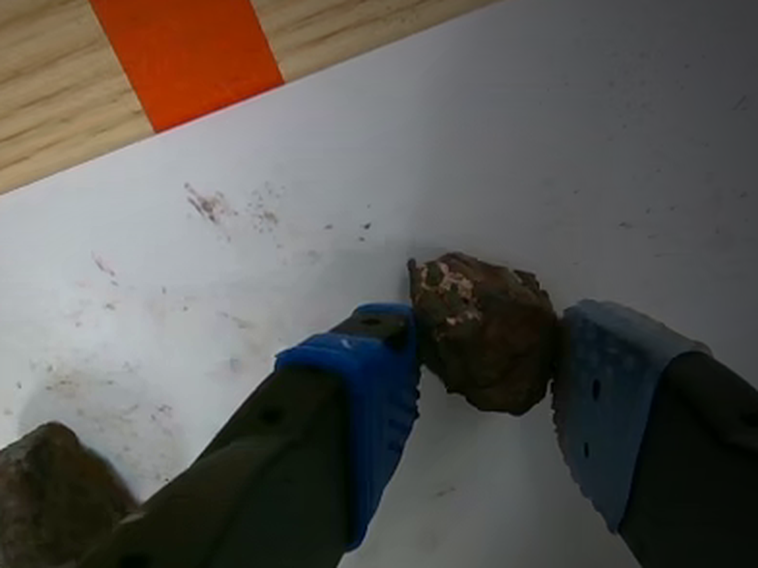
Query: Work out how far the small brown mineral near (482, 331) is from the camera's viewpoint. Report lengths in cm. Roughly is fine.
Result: 13 cm
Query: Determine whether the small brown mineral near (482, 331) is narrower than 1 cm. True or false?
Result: false
